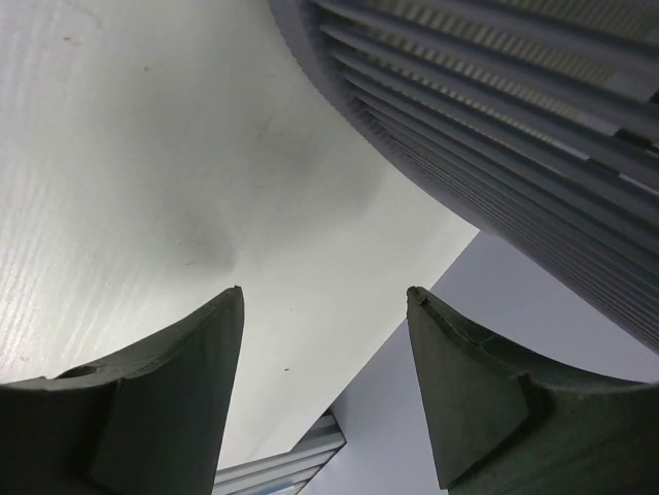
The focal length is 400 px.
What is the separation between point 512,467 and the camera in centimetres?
7.0

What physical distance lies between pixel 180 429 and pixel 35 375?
9.9cm

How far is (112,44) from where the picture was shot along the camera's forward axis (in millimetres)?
92

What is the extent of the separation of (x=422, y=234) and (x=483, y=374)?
0.450 feet

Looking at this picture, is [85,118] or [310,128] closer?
[85,118]

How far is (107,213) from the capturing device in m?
0.118

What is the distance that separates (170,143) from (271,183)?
0.121 ft

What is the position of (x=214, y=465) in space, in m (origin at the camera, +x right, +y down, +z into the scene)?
(-0.032, 0.061, 0.111)

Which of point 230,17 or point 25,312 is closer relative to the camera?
point 230,17

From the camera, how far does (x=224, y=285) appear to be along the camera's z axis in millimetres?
164

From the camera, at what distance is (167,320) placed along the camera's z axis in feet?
0.529

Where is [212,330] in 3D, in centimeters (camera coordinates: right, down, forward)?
(-3.2, 2.2, 10.8)

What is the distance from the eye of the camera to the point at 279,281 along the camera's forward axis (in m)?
0.179

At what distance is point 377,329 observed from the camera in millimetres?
260

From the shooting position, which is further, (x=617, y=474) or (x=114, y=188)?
(x=114, y=188)

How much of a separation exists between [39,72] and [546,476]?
0.414 ft

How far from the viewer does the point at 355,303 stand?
224 mm
